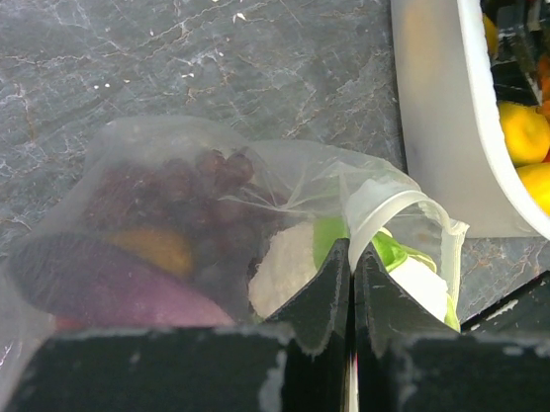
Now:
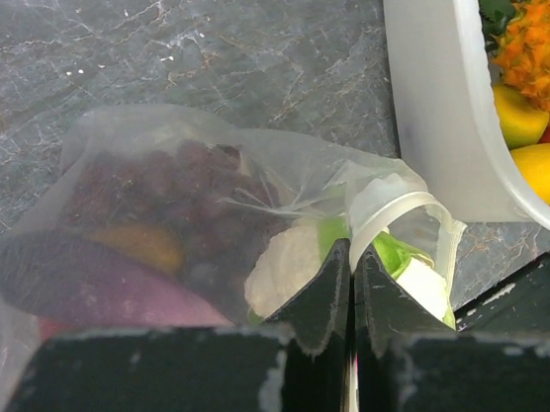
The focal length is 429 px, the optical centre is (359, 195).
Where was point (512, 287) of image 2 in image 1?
[515, 303]
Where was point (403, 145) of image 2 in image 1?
[409, 162]
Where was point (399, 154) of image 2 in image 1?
[406, 171]
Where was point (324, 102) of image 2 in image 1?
[335, 119]
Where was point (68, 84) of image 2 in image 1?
[95, 97]
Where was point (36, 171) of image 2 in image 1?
[61, 178]
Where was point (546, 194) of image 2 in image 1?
[549, 209]
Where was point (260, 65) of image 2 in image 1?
[275, 83]
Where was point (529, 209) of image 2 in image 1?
[532, 222]
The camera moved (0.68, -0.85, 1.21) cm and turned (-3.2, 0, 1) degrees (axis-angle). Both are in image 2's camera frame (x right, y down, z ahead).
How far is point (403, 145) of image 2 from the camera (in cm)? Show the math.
In image 1: (409, 162)
Lens distortion: small
Corrected for the turn = (409, 162) rotated by (3.2, 0, -1) degrees = (409, 137)
Parallax in y = 137 - 145 = -8 px, too small to triangulate
Estimated depth ≈ 37.6 cm
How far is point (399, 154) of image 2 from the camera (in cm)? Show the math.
In image 1: (406, 171)
Lens distortion: small
Corrected for the turn = (406, 171) rotated by (3.2, 0, -1) degrees = (406, 146)
Parallax in y = 146 - 154 = -8 px, too small to triangulate
Estimated depth ≈ 39.5 cm
